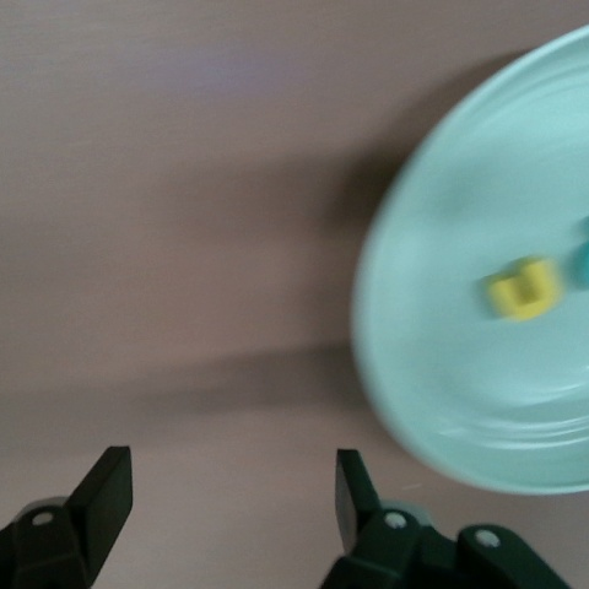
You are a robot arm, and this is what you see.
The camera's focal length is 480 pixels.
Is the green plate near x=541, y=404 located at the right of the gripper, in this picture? yes
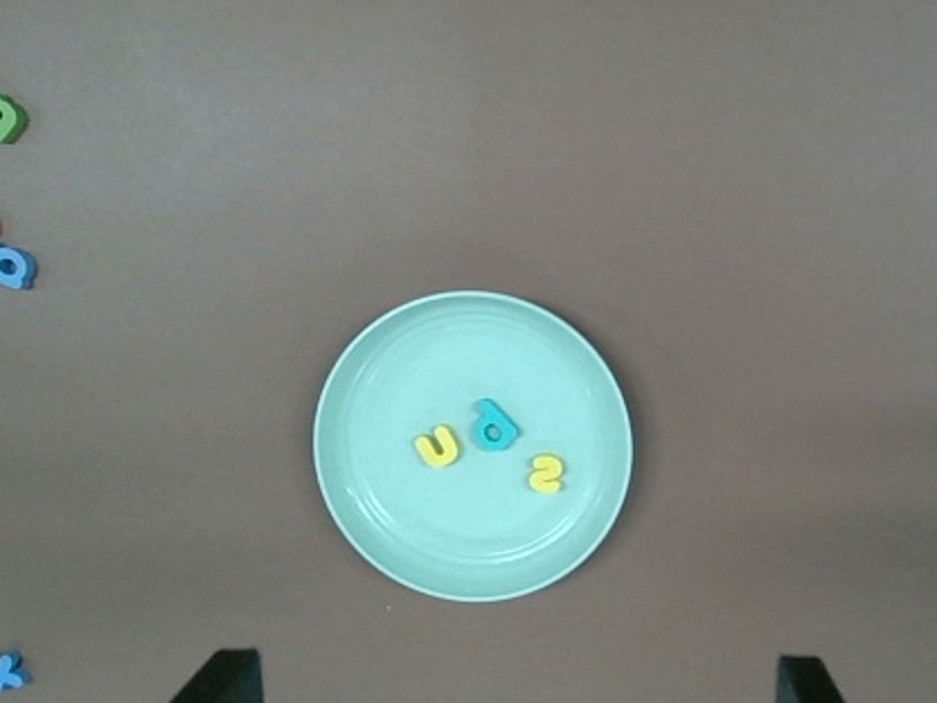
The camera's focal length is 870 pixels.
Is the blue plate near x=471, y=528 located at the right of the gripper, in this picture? no
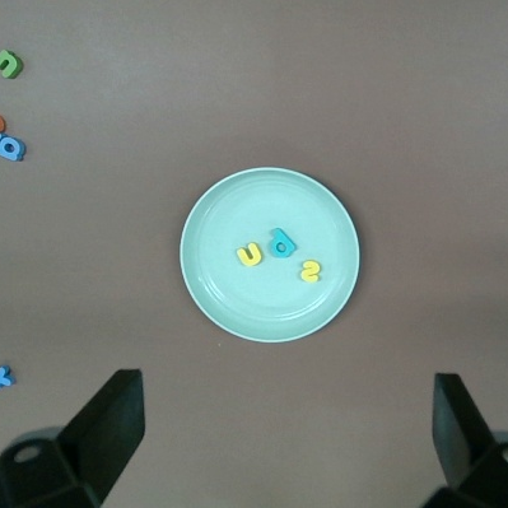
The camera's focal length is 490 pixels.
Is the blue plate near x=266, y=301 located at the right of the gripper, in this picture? no
